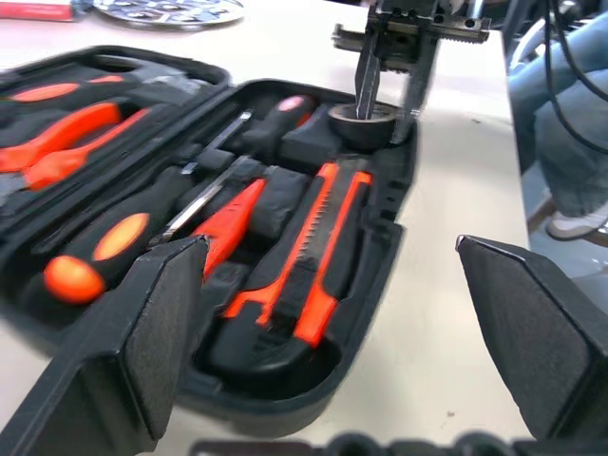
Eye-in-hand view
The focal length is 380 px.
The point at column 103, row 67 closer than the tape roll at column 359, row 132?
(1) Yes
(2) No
2
